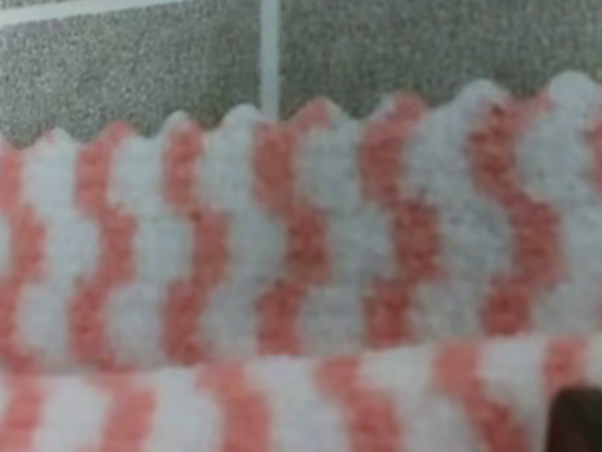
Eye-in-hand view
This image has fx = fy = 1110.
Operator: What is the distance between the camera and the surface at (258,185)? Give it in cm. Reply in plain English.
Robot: The camera sees the surface at (258,185) at a depth of 16 cm.
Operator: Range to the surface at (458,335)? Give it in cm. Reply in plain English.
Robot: The camera sees the surface at (458,335) at a depth of 15 cm.
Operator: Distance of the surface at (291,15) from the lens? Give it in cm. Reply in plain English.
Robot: Along the camera's viewing axis, the surface at (291,15) is 16 cm out.
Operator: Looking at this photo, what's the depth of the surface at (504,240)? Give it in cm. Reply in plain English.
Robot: The z-distance from the camera to the surface at (504,240) is 15 cm.
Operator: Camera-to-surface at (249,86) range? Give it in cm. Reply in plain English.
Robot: The camera sees the surface at (249,86) at a depth of 16 cm.
